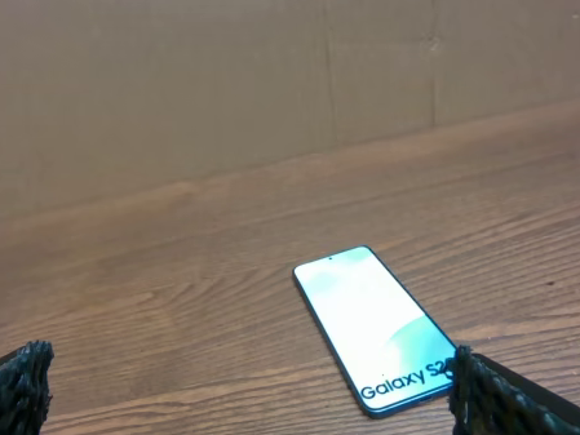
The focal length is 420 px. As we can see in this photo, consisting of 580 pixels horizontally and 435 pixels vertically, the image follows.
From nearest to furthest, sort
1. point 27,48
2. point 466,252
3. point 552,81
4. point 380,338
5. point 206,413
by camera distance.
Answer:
point 206,413 < point 380,338 < point 466,252 < point 27,48 < point 552,81

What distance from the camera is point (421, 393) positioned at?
26.1 cm

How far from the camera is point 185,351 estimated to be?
32.2cm

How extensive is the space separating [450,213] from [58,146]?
501 millimetres

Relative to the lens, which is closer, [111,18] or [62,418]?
[62,418]

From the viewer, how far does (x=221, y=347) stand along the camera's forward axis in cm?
32.0

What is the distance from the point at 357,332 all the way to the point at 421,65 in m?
0.431

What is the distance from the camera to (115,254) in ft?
1.501

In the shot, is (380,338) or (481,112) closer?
(380,338)

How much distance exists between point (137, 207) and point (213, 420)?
14.12 inches

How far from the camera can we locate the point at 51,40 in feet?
1.626

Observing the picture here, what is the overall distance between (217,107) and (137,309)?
307 millimetres

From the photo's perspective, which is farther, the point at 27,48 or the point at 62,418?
the point at 27,48

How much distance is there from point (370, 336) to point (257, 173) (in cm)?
34.0

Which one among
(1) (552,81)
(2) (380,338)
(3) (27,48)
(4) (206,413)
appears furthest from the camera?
(1) (552,81)

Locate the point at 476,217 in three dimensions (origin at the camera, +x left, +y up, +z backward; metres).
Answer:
(-0.179, 0.000, -0.422)

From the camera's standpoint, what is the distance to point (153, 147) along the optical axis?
57.7 cm

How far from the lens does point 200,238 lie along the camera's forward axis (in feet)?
1.524

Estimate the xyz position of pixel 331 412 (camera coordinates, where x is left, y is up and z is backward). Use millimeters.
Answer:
(-25, -122, -264)

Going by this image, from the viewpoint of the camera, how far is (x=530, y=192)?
44.7 cm

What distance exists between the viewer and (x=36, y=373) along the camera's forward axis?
0.282 feet

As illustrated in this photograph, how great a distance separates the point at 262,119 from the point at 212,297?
301 mm

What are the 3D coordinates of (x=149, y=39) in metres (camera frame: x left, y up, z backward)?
(0.177, 0.224, -0.515)
